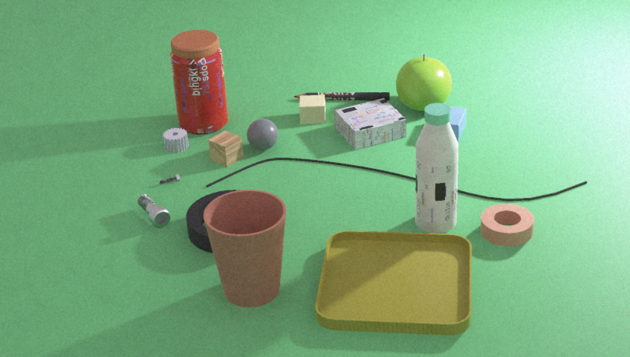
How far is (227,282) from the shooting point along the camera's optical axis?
4.118 ft

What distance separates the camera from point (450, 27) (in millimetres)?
1862

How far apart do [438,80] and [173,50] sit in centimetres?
36.7

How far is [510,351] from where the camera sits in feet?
3.896

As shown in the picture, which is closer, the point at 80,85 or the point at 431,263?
the point at 431,263

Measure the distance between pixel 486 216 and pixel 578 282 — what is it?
0.472ft

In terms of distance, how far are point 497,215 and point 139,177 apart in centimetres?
47.4

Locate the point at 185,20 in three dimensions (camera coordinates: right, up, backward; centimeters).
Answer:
(-21.9, 26.7, -193.2)

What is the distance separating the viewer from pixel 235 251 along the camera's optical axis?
1215 mm

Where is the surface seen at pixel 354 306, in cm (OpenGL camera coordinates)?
(4.4, -14.0, -125.7)

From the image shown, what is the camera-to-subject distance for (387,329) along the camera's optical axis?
1.220 m

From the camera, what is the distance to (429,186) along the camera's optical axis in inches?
52.78

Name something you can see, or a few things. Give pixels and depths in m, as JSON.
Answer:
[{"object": "bolt", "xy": [154, 211], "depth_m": 1.397}]

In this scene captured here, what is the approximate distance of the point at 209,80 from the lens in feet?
5.100

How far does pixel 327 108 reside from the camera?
5.405 ft

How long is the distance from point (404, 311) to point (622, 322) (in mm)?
232

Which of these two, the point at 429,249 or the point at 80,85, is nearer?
the point at 429,249
